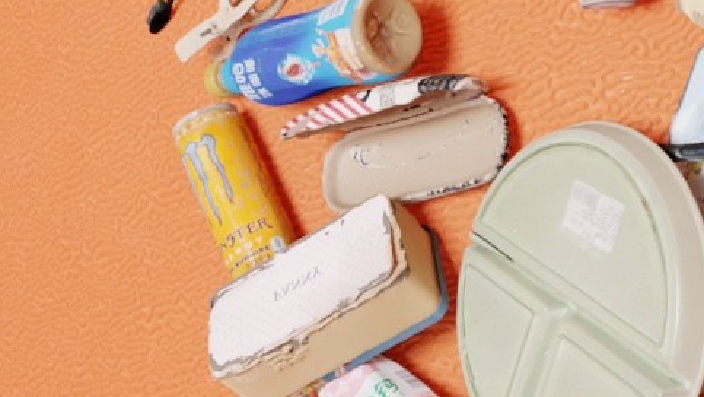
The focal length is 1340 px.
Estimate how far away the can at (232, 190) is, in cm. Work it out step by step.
Endpoints: (200, 108), (265, 261)
Real size ≈ 12.7 cm
Size in the image = √((265 - 200)² + (261 - 108)²) = 166 px
Depth = focal length × real size / size in the image = 1340 × 12.7 / 166 = 102.5 cm
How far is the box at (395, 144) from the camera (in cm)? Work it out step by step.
Endpoints: (281, 137), (486, 87)
Real size ≈ 14.7 cm
Size in the image = √((486 - 281)² + (137 - 87)²) = 211 px
Depth = focal length × real size / size in the image = 1340 × 14.7 / 211 = 93.4 cm
